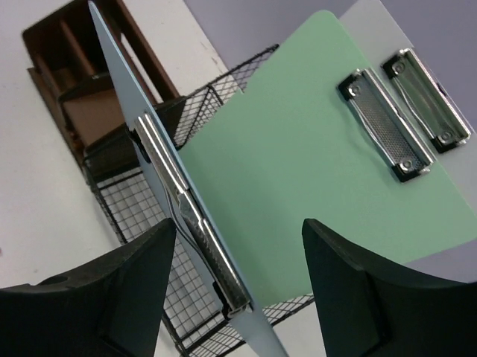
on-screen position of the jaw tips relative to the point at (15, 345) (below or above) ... Above
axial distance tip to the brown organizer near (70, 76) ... 33.4 centimetres
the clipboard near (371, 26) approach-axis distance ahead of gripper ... 19.6 centimetres
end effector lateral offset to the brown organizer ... Left 25.7 centimetres
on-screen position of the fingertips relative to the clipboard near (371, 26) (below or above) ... Below
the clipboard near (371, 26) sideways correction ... Right 12.0 centimetres
